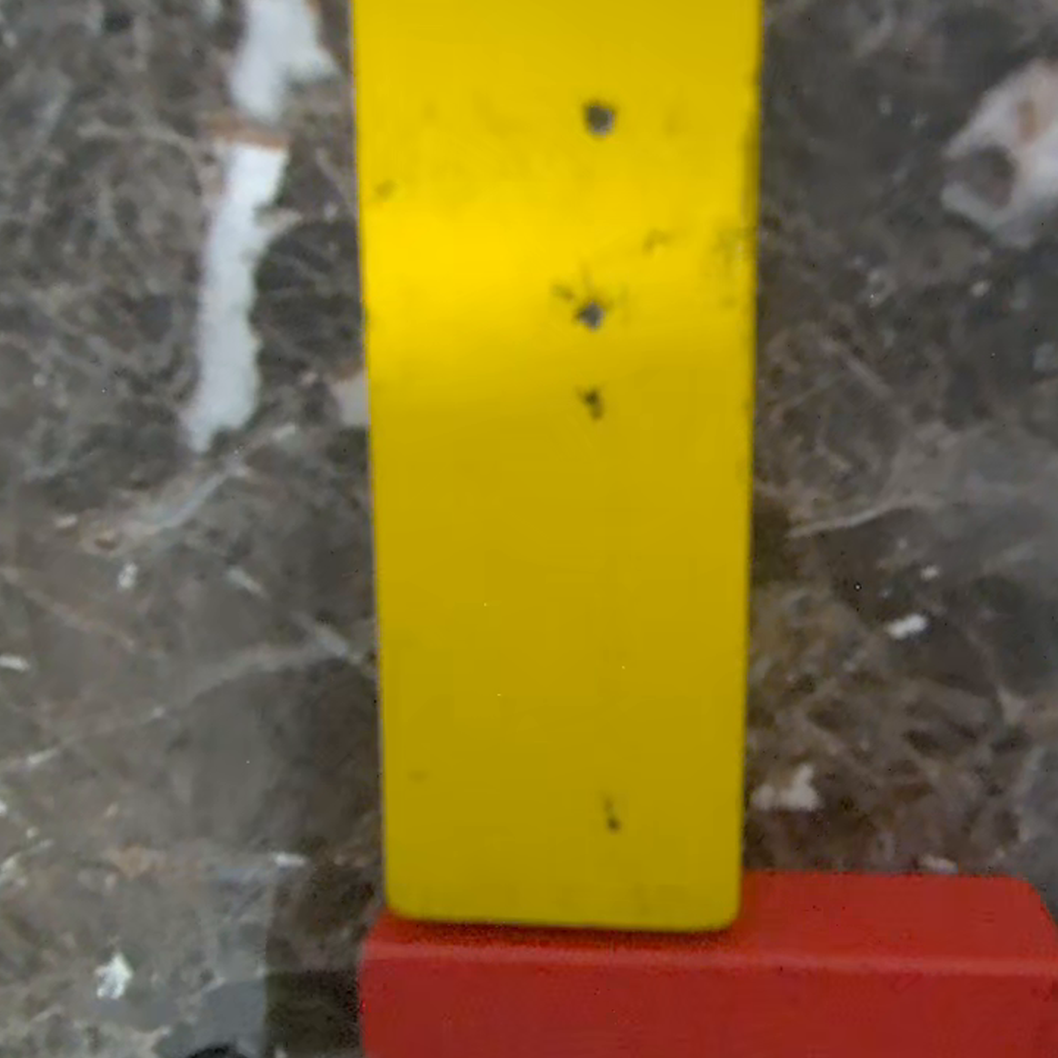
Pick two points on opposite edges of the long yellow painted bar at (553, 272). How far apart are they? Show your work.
Real size ≈ 2.9 cm
Edge pixels: (364, 272), (753, 272)
Size in pixels = 753 - 364 = 389 px
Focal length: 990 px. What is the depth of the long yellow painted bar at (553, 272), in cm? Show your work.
Distance from the camera = focal length × real size / size in pixels = 990 × 2.9 / 389 = 7.4 cm
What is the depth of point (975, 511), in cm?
8.9
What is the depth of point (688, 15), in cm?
7.0
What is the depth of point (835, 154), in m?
0.084
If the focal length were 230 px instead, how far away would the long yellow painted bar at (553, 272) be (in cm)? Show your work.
Distance from the camera = focal length × real size / size in pixels = 230 × 2.9 / 389 = 1.7 cm
